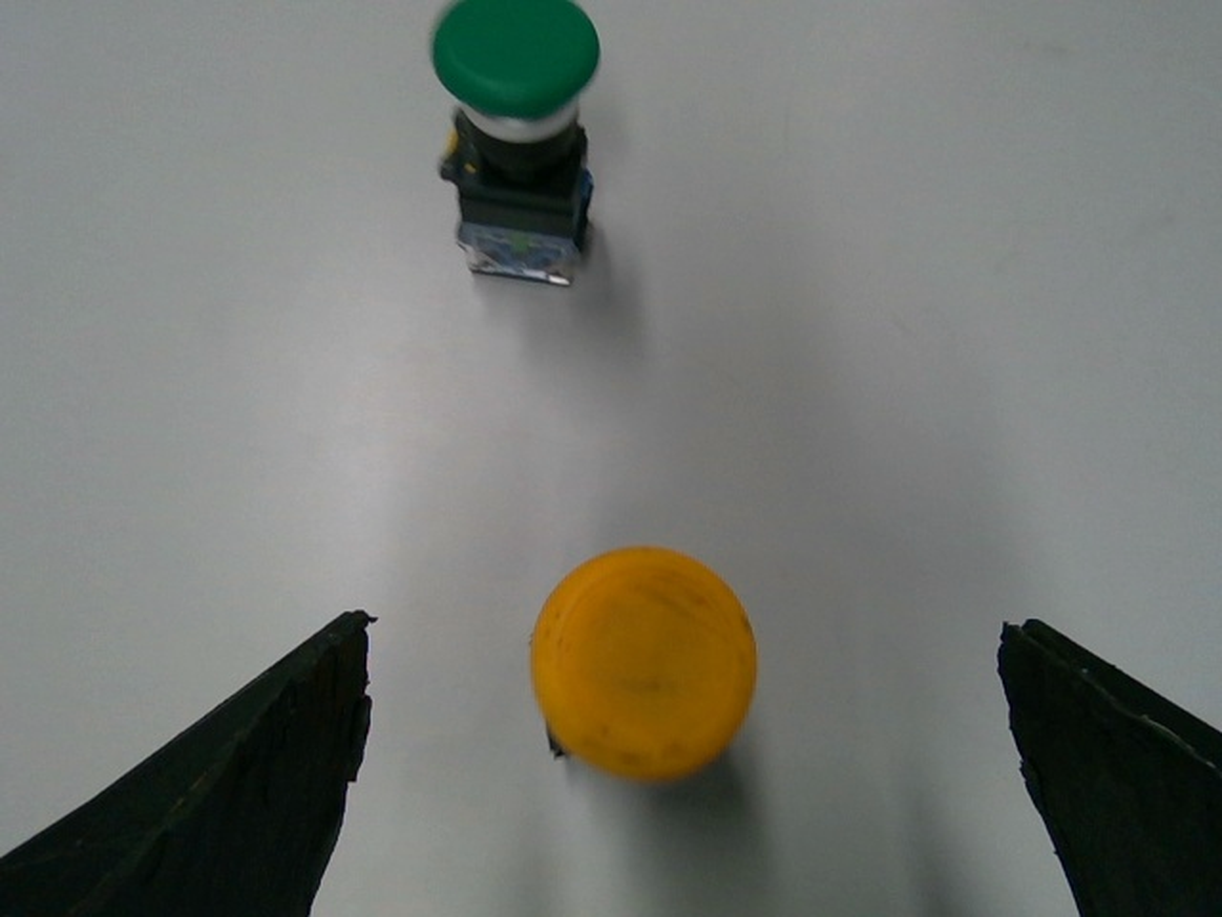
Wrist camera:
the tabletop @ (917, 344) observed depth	233mm
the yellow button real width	36mm
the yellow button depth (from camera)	120mm
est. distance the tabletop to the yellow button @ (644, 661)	160mm
